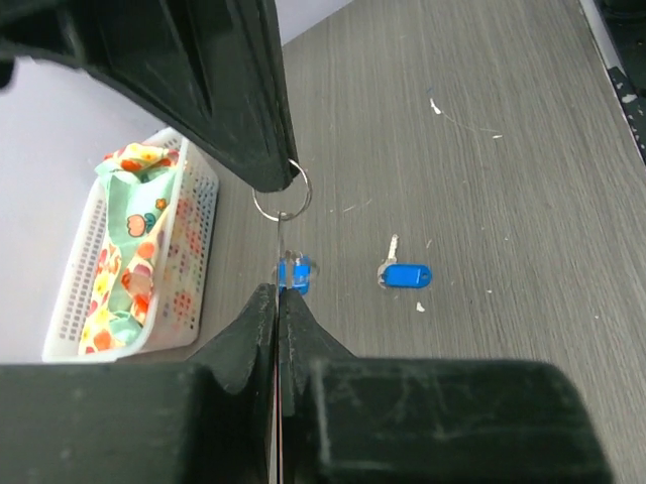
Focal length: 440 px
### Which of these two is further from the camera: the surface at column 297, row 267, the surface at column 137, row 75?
The surface at column 297, row 267 is further away.

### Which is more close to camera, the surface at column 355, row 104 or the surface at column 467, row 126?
The surface at column 467, row 126 is closer to the camera.

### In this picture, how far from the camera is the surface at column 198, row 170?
I'd say 25.0 inches.

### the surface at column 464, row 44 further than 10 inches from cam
yes

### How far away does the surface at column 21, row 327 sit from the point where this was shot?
I'd estimate 23.6 inches.

